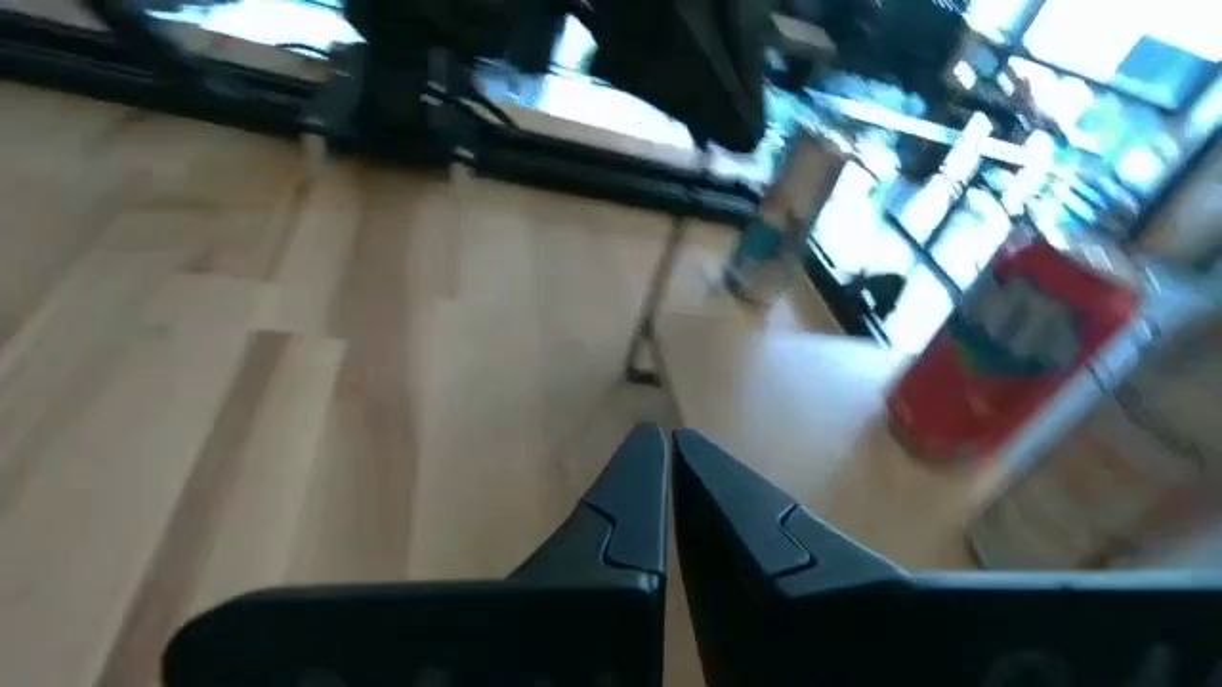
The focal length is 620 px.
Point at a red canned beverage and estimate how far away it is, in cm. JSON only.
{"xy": [1051, 304], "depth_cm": 26.4}
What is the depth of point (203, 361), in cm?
29.4
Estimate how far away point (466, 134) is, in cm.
50.2
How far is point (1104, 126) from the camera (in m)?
3.699
